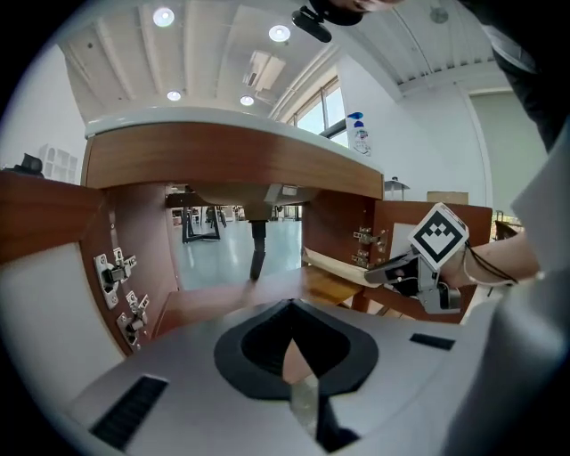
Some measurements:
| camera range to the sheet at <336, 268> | 29.5 cm. |
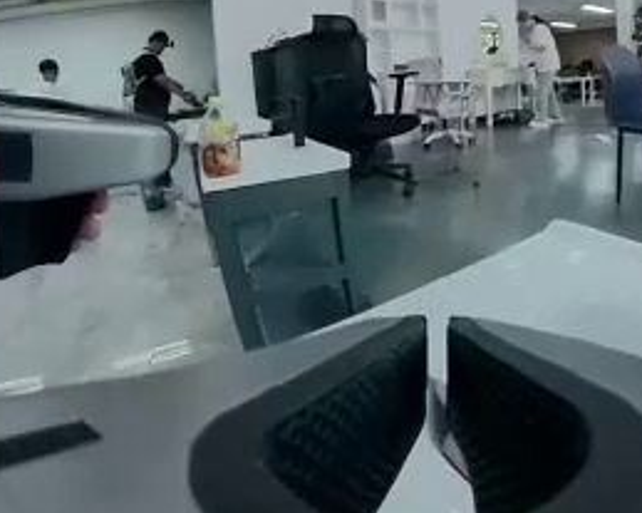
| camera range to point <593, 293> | 32.2 cm. |
